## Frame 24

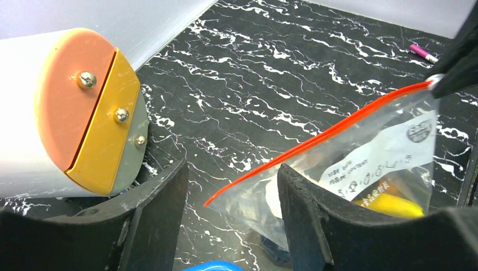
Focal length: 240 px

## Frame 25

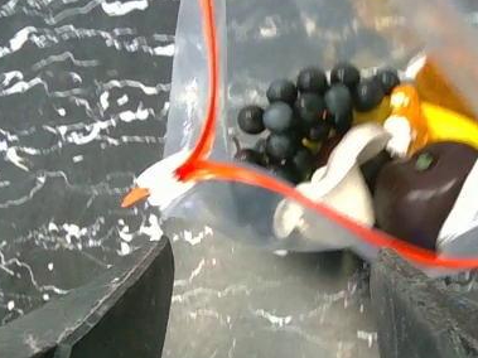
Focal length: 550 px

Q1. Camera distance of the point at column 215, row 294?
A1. Close to 0.42 metres.

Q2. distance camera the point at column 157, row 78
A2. About 0.52 metres from the camera.

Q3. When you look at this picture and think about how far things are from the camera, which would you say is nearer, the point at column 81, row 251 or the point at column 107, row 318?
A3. The point at column 107, row 318, by the look of it.

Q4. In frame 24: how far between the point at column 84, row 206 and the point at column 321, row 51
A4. That's roughly 0.60 metres.

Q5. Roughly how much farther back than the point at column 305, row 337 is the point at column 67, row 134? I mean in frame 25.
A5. That's about 0.15 metres.

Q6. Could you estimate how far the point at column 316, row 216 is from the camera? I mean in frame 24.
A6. It's 0.08 metres away.

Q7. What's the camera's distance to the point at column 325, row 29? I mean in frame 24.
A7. About 0.62 metres.

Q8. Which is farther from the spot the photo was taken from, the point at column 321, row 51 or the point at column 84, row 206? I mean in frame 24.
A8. The point at column 321, row 51 is more distant.

